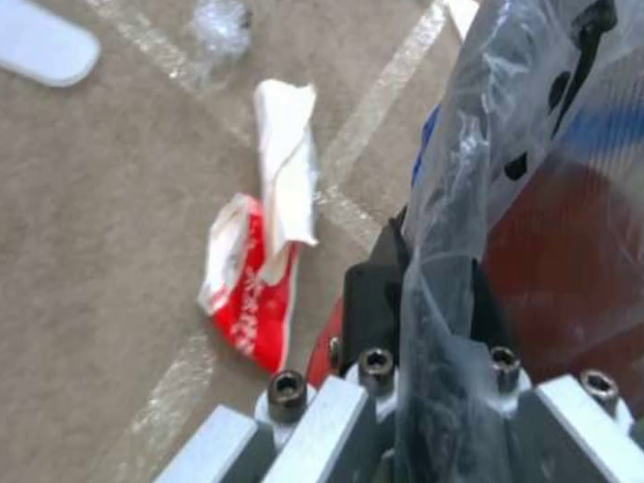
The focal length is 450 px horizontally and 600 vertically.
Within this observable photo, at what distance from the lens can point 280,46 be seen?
28.11 inches

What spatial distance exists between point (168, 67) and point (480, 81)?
59.9 centimetres

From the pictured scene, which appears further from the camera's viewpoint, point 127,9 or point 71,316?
point 127,9

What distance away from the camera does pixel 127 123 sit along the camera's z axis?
0.577 metres

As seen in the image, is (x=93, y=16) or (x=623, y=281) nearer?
(x=623, y=281)

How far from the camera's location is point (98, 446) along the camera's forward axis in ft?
1.382

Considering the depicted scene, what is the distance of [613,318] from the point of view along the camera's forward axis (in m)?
0.185

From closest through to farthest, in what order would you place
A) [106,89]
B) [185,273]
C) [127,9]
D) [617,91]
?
[617,91], [185,273], [106,89], [127,9]

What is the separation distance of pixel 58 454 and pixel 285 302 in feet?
0.758

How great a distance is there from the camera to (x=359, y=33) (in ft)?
2.577

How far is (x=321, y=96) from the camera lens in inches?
27.24

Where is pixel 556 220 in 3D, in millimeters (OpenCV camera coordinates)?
(100, -7, 180)

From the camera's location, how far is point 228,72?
0.656 meters

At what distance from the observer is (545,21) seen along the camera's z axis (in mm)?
114

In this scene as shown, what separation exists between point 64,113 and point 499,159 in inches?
22.53

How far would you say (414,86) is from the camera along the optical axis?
76.7 centimetres

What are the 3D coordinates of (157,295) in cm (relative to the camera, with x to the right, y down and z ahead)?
(-17.3, 4.4, 49.4)

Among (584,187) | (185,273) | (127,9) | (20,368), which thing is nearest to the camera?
(584,187)

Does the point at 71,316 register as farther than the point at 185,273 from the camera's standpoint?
No

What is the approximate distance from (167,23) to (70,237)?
0.952ft

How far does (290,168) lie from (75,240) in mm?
233

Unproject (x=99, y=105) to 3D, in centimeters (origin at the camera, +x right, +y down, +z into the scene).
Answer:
(-26.9, -12.4, 57.6)

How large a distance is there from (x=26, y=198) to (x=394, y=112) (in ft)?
1.645
